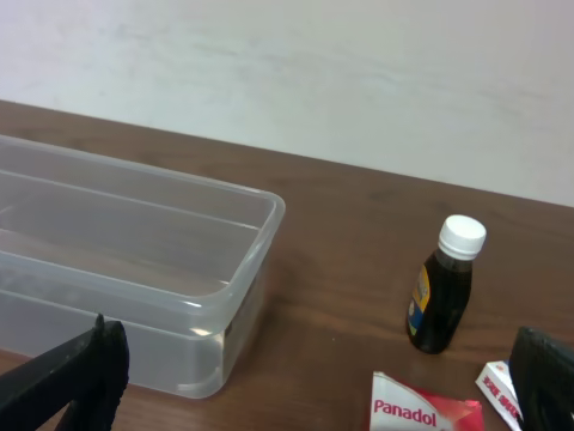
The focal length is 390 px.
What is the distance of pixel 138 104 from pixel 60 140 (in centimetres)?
12.4

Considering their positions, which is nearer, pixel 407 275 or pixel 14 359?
pixel 14 359

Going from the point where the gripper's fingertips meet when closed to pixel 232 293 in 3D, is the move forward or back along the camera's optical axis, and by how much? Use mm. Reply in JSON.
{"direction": "forward", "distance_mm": 126}

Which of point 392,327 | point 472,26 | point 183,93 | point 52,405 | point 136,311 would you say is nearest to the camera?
point 52,405

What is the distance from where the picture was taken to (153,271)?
367mm

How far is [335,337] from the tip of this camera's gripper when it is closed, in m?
0.239

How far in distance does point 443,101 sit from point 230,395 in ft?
1.507

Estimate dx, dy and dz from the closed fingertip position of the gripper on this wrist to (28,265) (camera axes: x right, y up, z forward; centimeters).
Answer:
(-14.3, 0.8, 12.0)

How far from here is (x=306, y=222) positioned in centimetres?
47.1

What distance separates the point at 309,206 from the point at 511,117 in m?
0.310

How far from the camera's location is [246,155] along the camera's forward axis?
624 mm

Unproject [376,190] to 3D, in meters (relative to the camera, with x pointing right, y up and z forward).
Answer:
(0.129, 0.035, 0.554)

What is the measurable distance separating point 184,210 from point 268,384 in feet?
0.492

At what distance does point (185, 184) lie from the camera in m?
0.310

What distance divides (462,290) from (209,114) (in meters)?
0.469

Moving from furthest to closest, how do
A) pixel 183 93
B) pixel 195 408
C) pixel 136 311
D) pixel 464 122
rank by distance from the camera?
pixel 183 93 → pixel 464 122 → pixel 195 408 → pixel 136 311

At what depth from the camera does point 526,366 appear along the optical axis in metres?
0.085

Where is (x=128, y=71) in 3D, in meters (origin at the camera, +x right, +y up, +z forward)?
(-0.240, 0.220, 0.608)

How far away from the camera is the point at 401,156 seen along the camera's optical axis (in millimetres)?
577

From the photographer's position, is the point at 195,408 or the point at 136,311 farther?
the point at 195,408

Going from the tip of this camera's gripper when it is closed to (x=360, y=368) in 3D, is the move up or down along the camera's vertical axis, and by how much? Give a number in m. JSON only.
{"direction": "down", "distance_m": 0.084}

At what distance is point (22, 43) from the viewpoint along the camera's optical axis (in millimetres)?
626

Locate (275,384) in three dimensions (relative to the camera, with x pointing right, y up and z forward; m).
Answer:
(-0.008, -0.122, 0.281)

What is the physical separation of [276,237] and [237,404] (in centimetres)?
20.0

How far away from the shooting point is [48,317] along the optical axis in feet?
0.793

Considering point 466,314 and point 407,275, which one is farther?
point 407,275

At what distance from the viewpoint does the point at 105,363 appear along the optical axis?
8.9cm
